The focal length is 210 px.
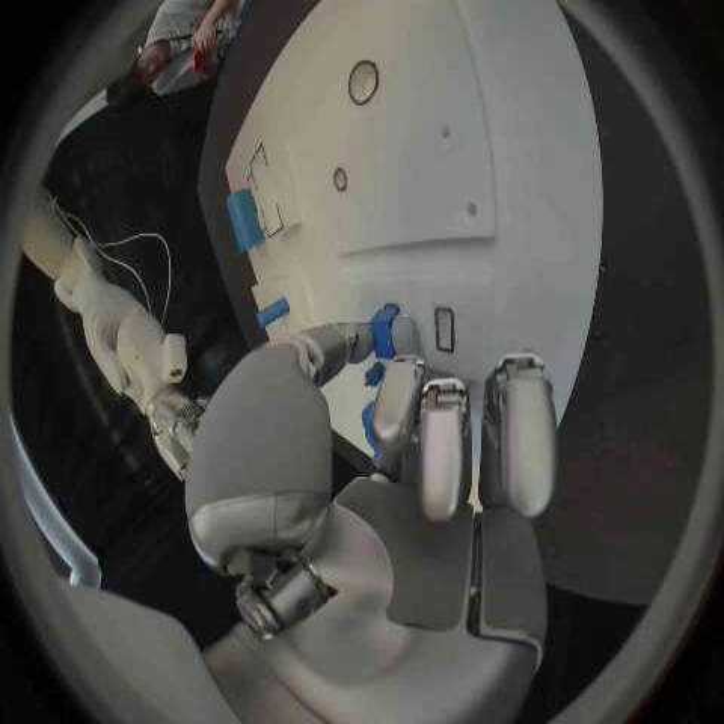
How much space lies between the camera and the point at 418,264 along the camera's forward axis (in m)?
0.111

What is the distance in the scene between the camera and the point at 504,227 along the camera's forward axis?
0.243ft

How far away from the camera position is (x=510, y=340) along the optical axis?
9.4cm

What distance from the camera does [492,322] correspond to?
0.097 metres

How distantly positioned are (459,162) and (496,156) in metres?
0.018

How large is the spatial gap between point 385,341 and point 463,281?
54mm

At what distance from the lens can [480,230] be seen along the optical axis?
78mm

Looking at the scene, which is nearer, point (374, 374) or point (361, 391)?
point (374, 374)

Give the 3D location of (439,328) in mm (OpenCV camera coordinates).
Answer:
(45, -16, 118)

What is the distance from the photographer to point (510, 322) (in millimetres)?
91

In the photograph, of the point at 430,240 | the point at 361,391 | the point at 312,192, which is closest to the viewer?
the point at 430,240

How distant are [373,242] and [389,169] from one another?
0.038 meters

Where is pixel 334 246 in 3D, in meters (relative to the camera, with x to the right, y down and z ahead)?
(-0.023, -0.069, 0.144)

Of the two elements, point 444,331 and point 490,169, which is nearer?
point 490,169

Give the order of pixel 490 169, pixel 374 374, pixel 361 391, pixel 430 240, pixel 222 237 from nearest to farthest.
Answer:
pixel 490 169 < pixel 430 240 < pixel 374 374 < pixel 361 391 < pixel 222 237

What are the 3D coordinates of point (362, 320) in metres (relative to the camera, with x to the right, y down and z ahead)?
(-0.002, -0.026, 0.161)

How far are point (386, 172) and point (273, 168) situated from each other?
108mm

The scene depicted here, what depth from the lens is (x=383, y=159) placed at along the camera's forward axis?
0.293 ft

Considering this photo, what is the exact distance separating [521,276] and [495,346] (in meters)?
0.035

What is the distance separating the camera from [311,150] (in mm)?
115

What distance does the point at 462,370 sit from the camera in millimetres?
120

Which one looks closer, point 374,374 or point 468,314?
point 468,314

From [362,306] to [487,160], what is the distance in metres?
0.114
